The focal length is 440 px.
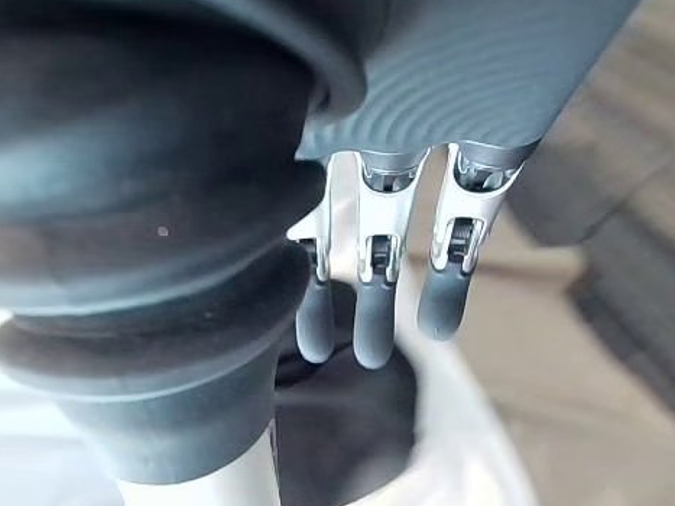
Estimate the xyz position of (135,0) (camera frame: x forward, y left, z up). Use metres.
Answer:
(0.043, 0.019, 0.024)

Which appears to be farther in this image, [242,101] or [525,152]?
[525,152]

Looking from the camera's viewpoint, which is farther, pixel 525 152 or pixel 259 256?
pixel 525 152

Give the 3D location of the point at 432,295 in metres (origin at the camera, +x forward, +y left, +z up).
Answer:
(0.150, -0.033, -0.015)

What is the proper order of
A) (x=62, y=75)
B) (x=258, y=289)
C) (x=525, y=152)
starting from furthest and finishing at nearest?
(x=525, y=152)
(x=258, y=289)
(x=62, y=75)

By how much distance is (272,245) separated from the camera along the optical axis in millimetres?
61

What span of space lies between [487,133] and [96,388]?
0.088 meters

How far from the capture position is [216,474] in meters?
0.072

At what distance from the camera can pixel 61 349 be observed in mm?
54

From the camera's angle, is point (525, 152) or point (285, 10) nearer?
point (285, 10)

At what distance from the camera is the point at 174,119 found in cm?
4.6

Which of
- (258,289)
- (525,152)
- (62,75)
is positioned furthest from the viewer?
(525,152)

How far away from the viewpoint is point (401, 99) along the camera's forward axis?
0.080 meters

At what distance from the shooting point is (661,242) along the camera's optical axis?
612 mm

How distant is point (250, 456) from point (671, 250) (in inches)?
27.40

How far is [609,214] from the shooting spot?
679 mm

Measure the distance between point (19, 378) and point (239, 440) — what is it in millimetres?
35

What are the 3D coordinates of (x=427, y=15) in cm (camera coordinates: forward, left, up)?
(6.5, -1.2, 3.3)

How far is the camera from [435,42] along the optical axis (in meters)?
0.070

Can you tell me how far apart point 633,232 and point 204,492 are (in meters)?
0.727

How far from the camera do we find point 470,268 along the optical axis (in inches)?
5.61

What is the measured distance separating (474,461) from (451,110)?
13.59 inches
